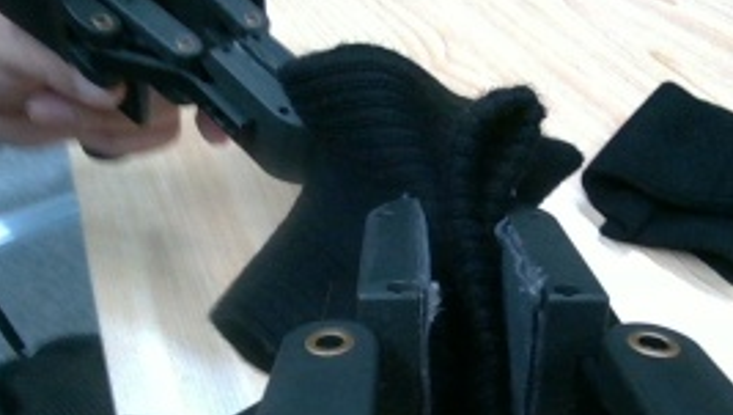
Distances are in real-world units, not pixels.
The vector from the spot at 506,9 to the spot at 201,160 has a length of 0.239 m.
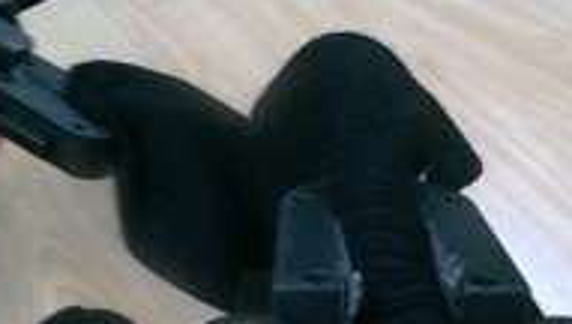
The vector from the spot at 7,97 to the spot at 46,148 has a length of 0.019 m.
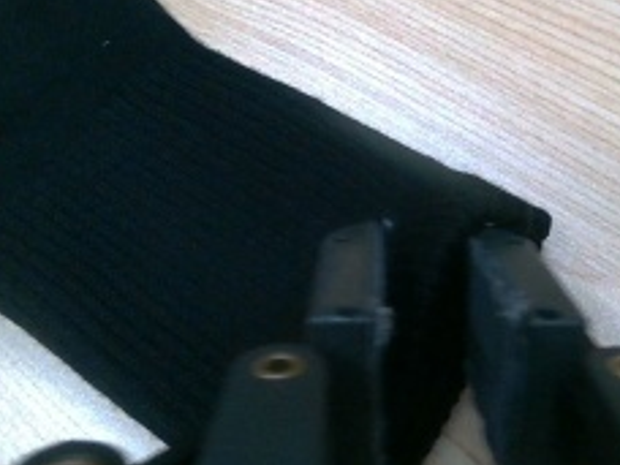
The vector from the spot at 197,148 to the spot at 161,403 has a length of 0.054 m.
